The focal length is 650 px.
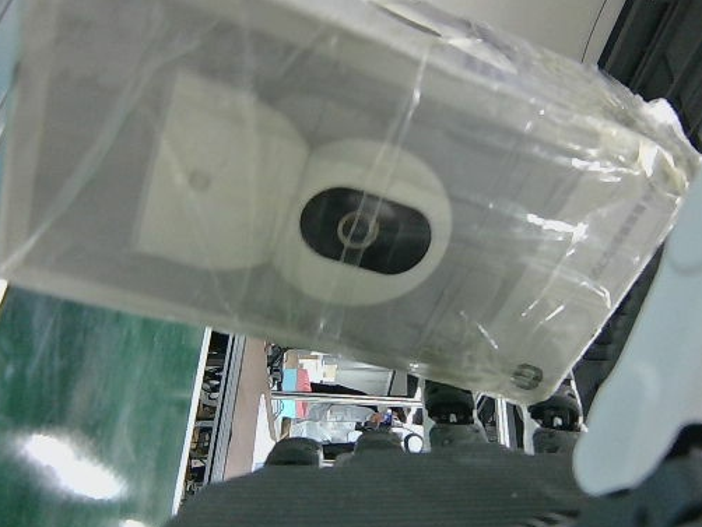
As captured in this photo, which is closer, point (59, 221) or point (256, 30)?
point (256, 30)

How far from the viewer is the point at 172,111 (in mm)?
140

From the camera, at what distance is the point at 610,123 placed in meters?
0.147

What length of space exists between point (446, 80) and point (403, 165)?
0.069 ft

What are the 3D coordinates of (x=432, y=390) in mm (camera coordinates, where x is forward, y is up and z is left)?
(189, -37, -24)

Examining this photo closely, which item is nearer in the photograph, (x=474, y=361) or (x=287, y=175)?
(x=287, y=175)

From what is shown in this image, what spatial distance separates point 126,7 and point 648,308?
0.108 metres

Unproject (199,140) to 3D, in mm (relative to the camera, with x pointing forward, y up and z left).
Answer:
(141, 26, 32)

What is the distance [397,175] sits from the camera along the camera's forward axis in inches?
5.80

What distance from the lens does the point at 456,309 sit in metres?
0.168

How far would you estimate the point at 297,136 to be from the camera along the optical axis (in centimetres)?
14.2

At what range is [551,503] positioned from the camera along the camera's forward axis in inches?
3.97

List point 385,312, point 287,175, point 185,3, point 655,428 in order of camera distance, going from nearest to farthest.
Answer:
point 655,428
point 185,3
point 287,175
point 385,312

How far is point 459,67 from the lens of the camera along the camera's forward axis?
0.136m

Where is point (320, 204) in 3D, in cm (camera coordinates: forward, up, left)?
(15.1, 1.4, 0.7)

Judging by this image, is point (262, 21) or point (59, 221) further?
point (59, 221)

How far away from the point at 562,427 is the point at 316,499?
11.0 cm

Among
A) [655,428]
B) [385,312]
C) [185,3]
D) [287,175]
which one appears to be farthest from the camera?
[385,312]

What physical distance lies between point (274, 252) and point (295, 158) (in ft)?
0.082

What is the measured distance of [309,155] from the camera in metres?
0.144

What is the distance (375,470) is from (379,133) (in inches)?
2.80

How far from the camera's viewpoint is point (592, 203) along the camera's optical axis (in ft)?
0.503
